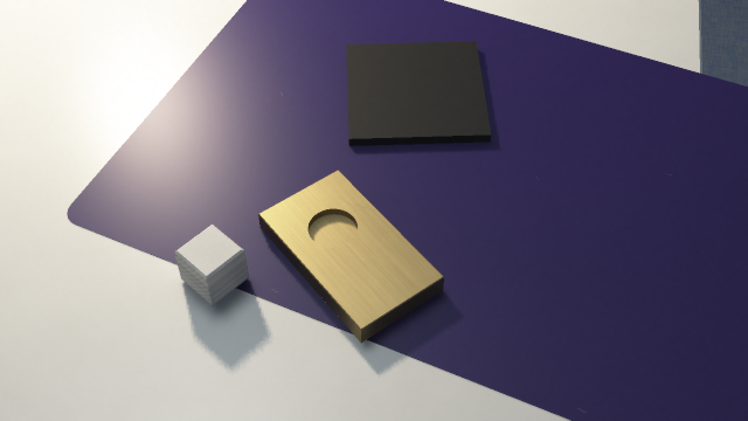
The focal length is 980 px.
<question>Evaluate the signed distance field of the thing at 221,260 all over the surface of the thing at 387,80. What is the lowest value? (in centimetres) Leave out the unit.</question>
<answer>11</answer>
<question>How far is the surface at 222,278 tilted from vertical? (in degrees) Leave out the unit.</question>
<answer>0</answer>
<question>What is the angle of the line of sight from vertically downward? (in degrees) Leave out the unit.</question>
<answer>40</answer>
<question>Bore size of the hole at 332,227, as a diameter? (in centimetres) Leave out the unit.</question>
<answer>3</answer>
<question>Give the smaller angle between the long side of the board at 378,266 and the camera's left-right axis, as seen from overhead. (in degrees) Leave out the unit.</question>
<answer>53</answer>
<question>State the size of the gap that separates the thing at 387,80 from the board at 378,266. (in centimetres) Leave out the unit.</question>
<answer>3</answer>
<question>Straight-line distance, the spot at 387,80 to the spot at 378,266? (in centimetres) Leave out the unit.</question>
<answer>15</answer>
